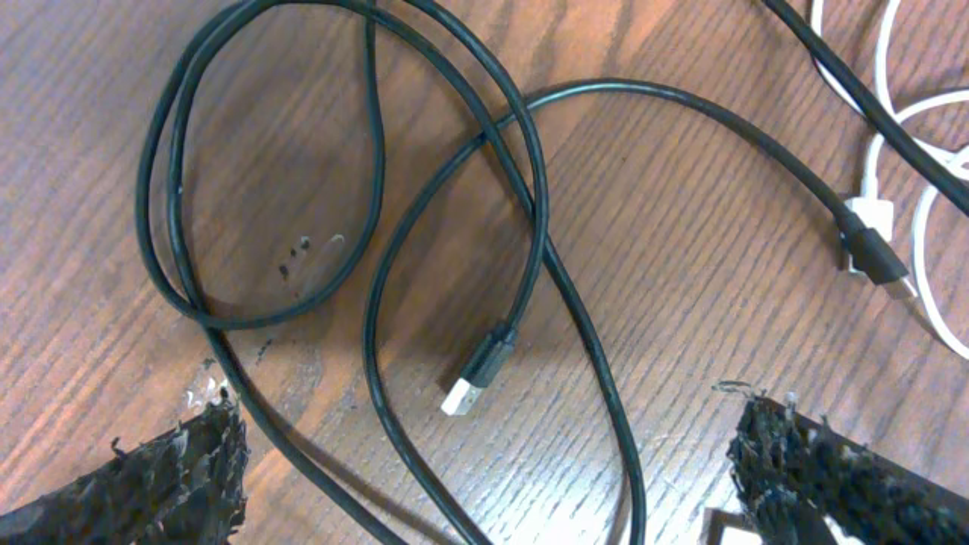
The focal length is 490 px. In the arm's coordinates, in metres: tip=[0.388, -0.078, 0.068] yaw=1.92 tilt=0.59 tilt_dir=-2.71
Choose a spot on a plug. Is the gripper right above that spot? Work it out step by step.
Plug: pixel (495, 347)
Where the gripper would land: (492, 406)
Gap right in the image ≈ 0.002 m
Gap up in the image ≈ 0.020 m
Image right, in the arm's axes = (cos(yaw), sin(yaw)) = (cos(1.92), sin(1.92)) = (-0.342, 0.940)
Image up, in the arm's axes = (-sin(yaw), cos(yaw)) = (-0.940, -0.342)
Move = gap right × image right + gap up × image up = 0.002 × (-0.342, 0.940) + 0.020 × (-0.940, -0.342) = (-0.019, -0.005) m
Goal = tip + move = (0.388, -0.078) + (-0.019, -0.005) = (0.369, -0.083) m
Length of the move = √((-0.019)² + (-0.005)²) = 0.01965 m
Lined up (within 0.02 m)? 0.01965 < 0.02, so yes
